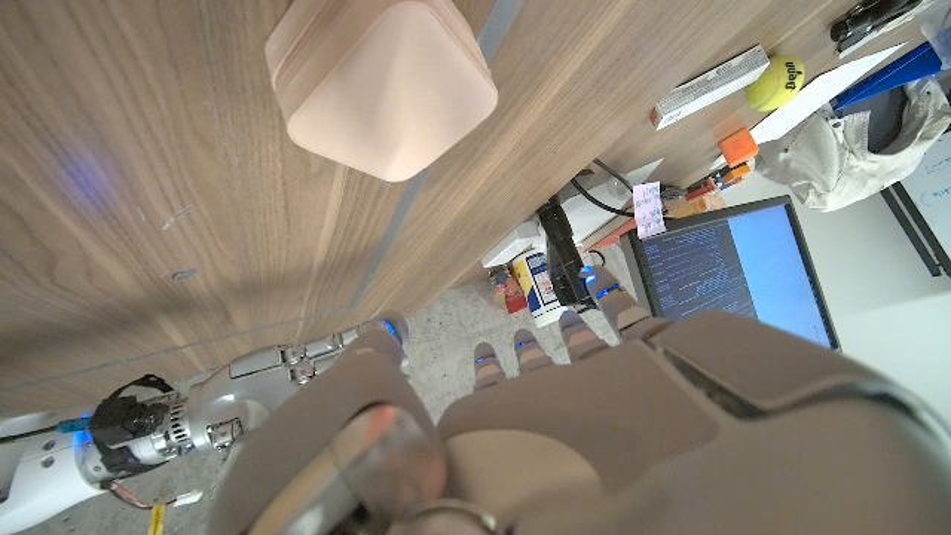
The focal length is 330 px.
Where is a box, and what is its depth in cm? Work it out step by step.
Pixel: (381, 82)
Opposite edges: (274, 91), (497, 91)
Apparent size = 497 − 274 = 223 px
True size ≈ 12.1 cm
Distance = focal length × true size / apparent size = 330 × 12.1 / 223 = 17.9 cm
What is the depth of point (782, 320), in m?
0.693
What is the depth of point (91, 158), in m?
0.196
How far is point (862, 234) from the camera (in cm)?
147.4
